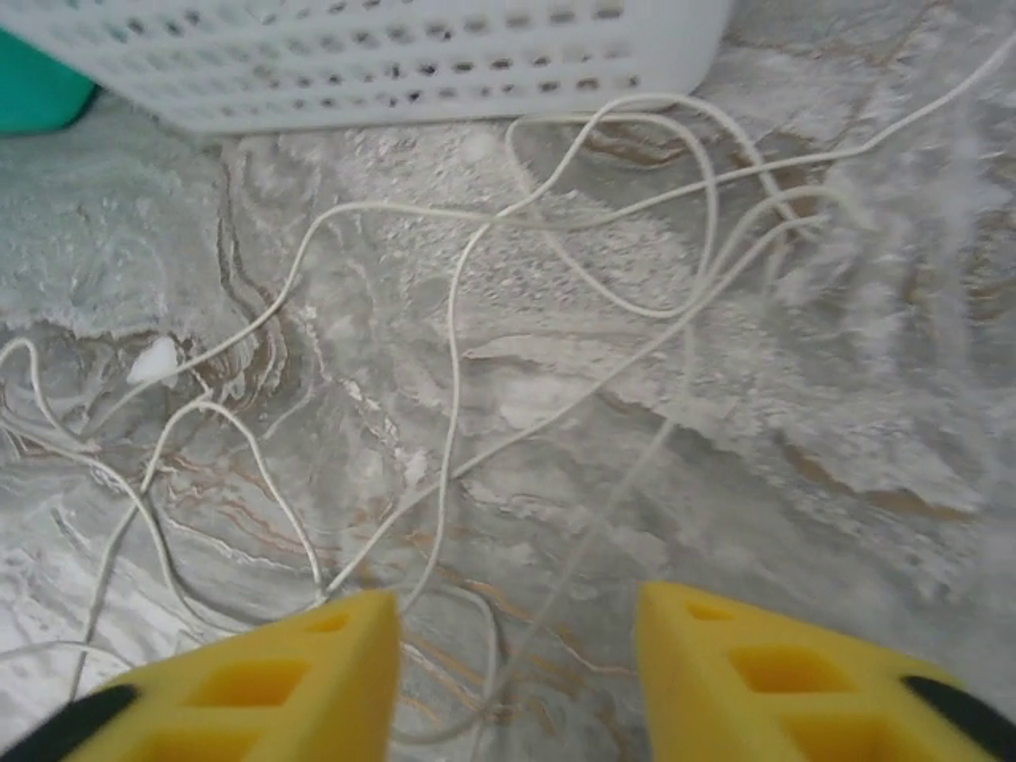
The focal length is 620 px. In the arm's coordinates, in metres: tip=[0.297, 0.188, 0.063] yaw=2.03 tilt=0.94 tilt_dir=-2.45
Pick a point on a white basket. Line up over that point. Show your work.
White basket: pixel (242, 64)
Going straight down, the gripper lands at: (581, 637)
Gap right in the picture: about -0.078 m
Gap up in the picture: about 0.151 m
Picture right, in the arm's axes = (cos(yaw), sin(yaw)) = (cos(2.03), sin(2.03)) = (-0.443, 0.896)
Picture up, in the arm's axes = (-sin(yaw), cos(yaw)) = (-0.896, -0.443)
Move = gap right * picture right + gap up * picture up = -0.078 * (-0.443, 0.896) + 0.151 * (-0.896, -0.443) = (-0.101, -0.137) m
Goal = tip + move = (0.297, 0.188) + (-0.101, -0.137) = (0.196, 0.051) m
Length of the move = sqrt((-0.101)^2 + (-0.137)^2) = 0.170 m
Lined up to begin with (within 0.02 m)? 0.170 >= 0.02, so no
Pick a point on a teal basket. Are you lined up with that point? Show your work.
Teal basket: pixel (43, 94)
Going straight down, the gripper lands at: (581, 637)
Gap right in the picture: about -0.206 m
Gap up in the picture: about 0.212 m
Picture right, in the arm's axes = (cos(yaw), sin(yaw)) = (cos(2.03), sin(2.03)) = (-0.443, 0.896)
Picture up, in the arm's axes = (-sin(yaw), cos(yaw)) = (-0.896, -0.443)
Move = gap right * picture right + gap up * picture up = -0.206 * (-0.443, 0.896) + 0.212 * (-0.896, -0.443) = (-0.099, -0.278) m
Goal = tip + move = (0.297, 0.188) + (-0.099, -0.278) = (0.198, -0.090) m
Length of the move = sqrt((-0.099)^2 + (-0.278)^2) = 0.295 m
Lined up (within 0.02 m)? 0.295 >= 0.02, so no
